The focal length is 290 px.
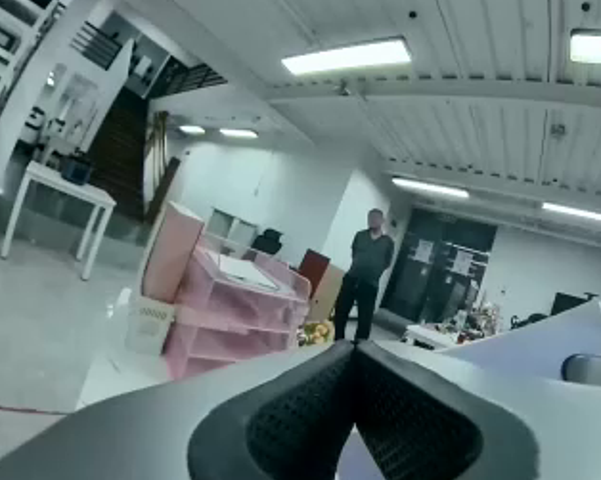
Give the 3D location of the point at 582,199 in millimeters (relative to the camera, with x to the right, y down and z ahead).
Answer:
(3578, -409, 2621)

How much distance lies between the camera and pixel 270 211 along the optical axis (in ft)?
15.672

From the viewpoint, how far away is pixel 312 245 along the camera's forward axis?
415.9 centimetres

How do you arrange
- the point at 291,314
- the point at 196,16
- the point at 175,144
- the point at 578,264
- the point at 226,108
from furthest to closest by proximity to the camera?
1. the point at 175,144
2. the point at 226,108
3. the point at 578,264
4. the point at 196,16
5. the point at 291,314

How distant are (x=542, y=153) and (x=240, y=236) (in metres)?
4.394

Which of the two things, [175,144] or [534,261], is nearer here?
[534,261]

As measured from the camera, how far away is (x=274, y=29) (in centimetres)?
245.9

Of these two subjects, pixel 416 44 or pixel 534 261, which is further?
pixel 534 261

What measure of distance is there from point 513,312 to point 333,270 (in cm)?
300.5

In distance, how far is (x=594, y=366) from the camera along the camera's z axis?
0.131 m

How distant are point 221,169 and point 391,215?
3.511m

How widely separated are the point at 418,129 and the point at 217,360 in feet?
11.391

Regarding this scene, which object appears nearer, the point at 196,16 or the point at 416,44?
the point at 416,44

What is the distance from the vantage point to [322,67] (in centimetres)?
212.7

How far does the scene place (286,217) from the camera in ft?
14.964

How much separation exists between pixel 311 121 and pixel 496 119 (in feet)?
9.070

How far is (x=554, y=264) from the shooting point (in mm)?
3582

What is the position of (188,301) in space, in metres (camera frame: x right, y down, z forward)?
(-0.240, 0.133, 0.619)

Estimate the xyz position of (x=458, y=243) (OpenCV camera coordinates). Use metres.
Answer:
(2.689, 0.120, 4.504)

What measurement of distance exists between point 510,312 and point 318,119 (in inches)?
170.98

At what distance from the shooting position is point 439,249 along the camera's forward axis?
15.340 ft

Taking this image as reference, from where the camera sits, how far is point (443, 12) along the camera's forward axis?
145.4 centimetres

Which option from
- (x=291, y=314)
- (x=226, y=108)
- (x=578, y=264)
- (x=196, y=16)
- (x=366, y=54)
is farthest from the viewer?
(x=226, y=108)
